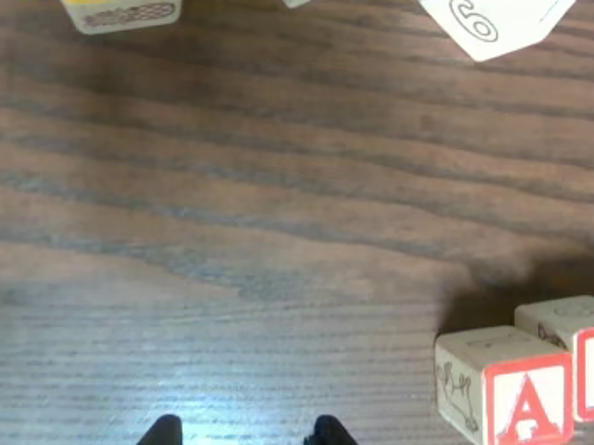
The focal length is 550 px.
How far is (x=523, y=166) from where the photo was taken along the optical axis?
193 mm

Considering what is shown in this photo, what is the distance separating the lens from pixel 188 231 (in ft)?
0.549

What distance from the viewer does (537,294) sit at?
0.655ft

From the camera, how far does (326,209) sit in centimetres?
17.8

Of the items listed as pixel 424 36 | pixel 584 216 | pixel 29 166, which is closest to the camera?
pixel 29 166

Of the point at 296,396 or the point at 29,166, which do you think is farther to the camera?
the point at 296,396

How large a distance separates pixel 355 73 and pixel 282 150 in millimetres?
33

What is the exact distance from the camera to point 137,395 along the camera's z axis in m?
0.168

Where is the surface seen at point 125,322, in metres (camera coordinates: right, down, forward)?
(-0.054, 0.031, 0.165)

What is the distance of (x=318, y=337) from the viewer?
181mm

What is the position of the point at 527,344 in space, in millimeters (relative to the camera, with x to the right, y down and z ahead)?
(72, 39, 178)

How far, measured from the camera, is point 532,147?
193 mm

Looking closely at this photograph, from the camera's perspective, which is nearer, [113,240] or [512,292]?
[113,240]

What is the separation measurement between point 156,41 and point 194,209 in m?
0.051

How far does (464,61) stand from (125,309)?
0.438 ft

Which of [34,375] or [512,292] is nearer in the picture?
[34,375]

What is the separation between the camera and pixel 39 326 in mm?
159

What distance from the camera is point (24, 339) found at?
0.158 meters

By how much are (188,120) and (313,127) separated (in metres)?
0.039

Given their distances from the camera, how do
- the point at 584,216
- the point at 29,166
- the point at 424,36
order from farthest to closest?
the point at 584,216 → the point at 424,36 → the point at 29,166

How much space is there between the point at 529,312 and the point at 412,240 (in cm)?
4.7

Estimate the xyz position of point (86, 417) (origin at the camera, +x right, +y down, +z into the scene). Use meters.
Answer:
(-0.067, 0.062, 0.165)

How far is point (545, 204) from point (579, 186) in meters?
0.014
